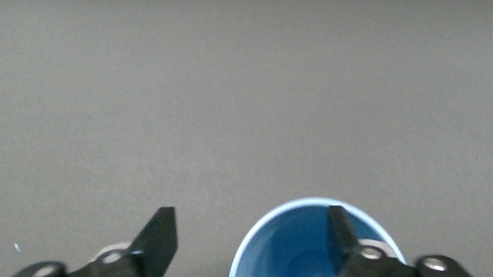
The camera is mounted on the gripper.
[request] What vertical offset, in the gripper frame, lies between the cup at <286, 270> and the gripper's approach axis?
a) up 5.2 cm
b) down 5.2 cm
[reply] b
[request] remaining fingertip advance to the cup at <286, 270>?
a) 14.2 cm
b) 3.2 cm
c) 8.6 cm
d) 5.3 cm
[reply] d
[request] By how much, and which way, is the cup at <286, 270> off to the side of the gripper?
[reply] right 2.0 cm
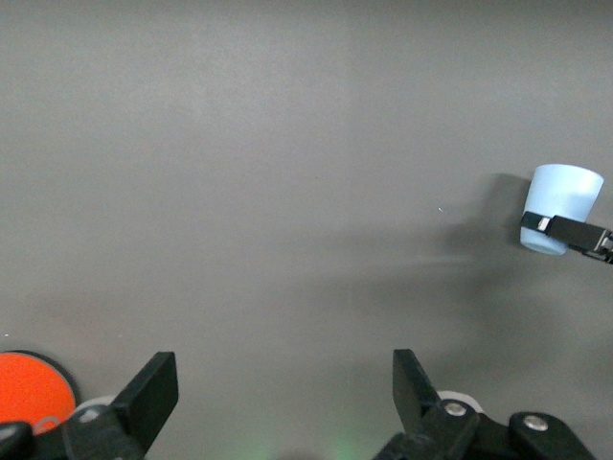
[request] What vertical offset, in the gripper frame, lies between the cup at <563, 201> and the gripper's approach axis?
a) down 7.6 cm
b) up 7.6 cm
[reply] b
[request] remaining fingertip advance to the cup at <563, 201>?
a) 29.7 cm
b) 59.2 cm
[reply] a
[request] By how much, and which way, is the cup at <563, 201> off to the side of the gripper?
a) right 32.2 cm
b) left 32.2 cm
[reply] a
